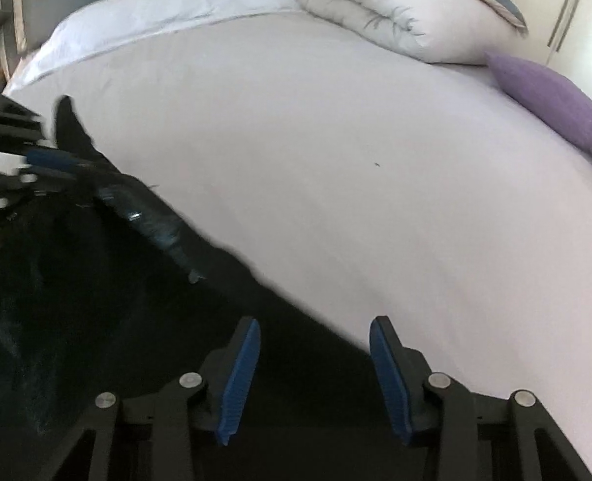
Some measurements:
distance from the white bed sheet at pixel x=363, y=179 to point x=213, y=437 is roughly 10.1 in
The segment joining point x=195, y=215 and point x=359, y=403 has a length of 7.2 in.
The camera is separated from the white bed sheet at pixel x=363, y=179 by 11.0 in.
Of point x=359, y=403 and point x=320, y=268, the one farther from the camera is point x=320, y=268.
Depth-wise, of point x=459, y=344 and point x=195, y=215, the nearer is point x=459, y=344.
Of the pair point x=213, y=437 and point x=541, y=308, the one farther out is point x=541, y=308.
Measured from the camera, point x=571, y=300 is 8.2 in away.
